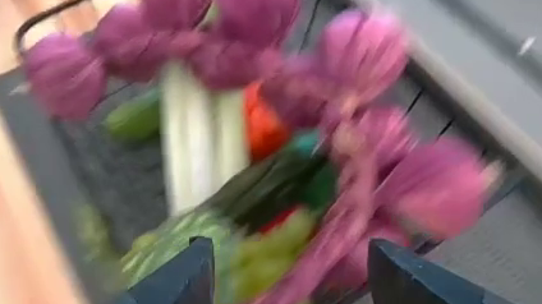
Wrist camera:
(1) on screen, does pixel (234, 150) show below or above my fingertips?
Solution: Above.
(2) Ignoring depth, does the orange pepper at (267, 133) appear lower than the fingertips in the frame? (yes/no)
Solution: No.
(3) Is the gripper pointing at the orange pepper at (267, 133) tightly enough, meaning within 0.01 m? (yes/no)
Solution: No.
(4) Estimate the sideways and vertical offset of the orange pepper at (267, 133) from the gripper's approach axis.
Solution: 0.003 m to the left, 0.023 m down.
